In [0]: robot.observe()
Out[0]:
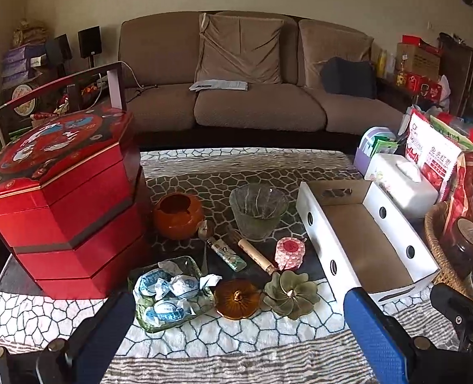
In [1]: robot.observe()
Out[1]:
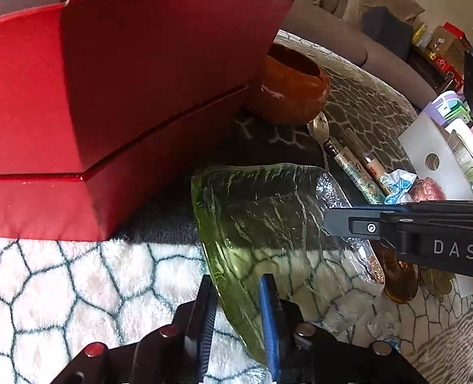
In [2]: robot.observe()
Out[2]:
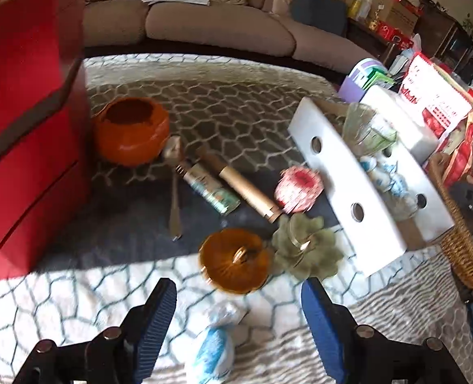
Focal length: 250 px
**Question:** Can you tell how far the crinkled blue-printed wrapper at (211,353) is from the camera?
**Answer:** 15 centimetres

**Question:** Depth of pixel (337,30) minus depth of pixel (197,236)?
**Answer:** 99 centimetres

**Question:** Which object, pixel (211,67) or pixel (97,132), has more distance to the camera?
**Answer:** pixel (211,67)

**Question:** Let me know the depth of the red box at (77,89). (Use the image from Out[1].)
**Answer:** 5 centimetres

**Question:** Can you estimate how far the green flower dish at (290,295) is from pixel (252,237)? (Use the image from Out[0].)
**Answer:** 12 centimetres

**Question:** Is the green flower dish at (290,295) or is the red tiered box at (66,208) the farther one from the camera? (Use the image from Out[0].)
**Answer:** the green flower dish

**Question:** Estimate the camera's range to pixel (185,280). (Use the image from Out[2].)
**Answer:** 20 centimetres

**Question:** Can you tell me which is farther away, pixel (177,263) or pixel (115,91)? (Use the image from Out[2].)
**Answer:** pixel (115,91)

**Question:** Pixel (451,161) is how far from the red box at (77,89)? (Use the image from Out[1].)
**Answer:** 36 centimetres

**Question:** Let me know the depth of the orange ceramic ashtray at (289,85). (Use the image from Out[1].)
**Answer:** 17 centimetres

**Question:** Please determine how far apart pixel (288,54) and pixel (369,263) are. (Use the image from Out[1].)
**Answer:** 19 centimetres

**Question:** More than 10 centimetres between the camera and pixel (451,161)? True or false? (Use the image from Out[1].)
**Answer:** true

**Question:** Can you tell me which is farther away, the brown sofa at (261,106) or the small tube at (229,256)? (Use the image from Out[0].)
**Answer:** the brown sofa

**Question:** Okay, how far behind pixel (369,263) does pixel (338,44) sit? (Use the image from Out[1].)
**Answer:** 68 centimetres

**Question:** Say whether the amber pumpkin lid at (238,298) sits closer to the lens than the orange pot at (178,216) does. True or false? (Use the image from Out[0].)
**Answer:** true

